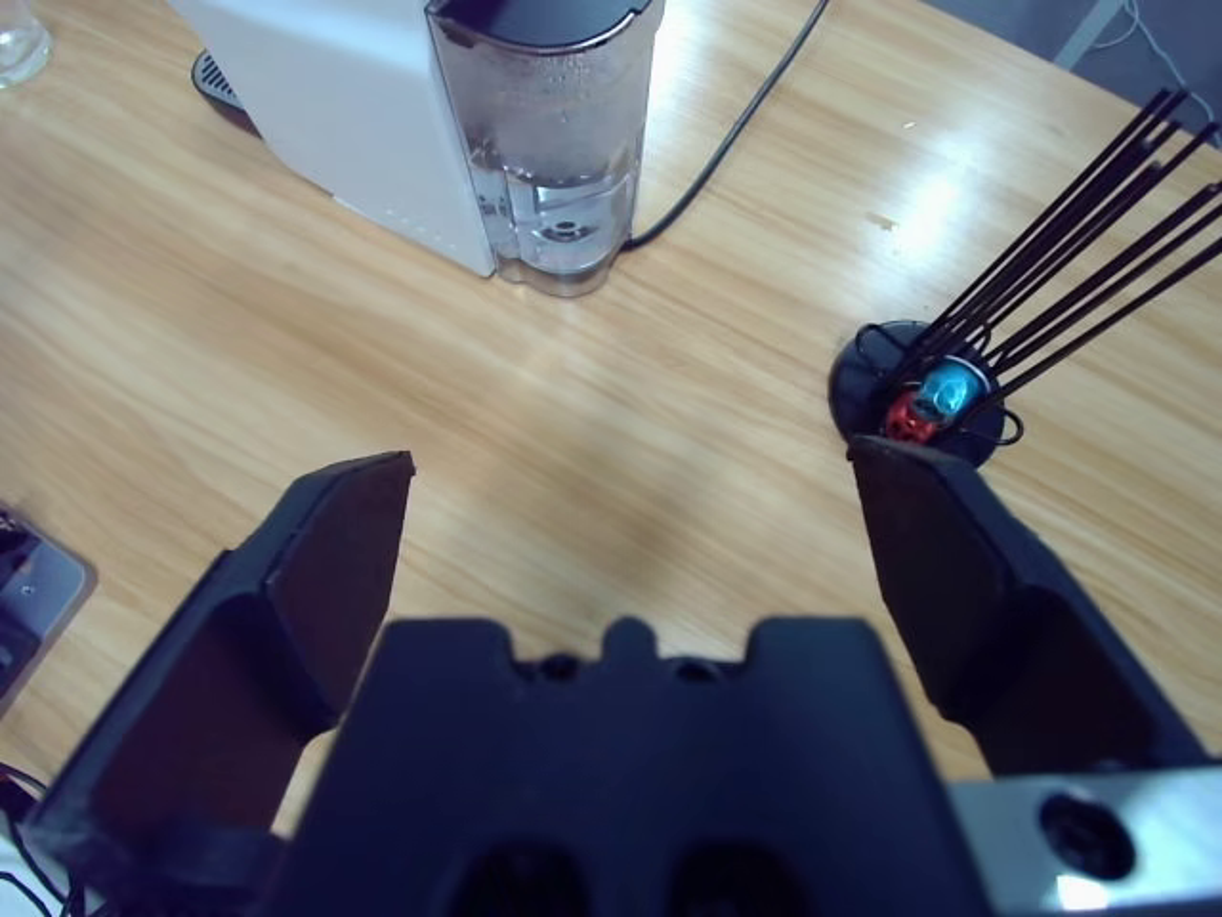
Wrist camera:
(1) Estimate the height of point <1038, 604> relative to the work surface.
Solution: 10.1 in
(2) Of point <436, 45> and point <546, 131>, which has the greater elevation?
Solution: point <436, 45>
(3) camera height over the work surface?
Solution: 12.9 in
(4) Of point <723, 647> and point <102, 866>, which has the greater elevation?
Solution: point <102, 866>
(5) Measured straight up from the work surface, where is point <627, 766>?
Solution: 10.8 in
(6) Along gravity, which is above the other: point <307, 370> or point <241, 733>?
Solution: point <241, 733>
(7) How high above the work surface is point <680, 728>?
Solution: 10.7 in
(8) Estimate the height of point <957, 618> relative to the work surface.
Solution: 9.6 in
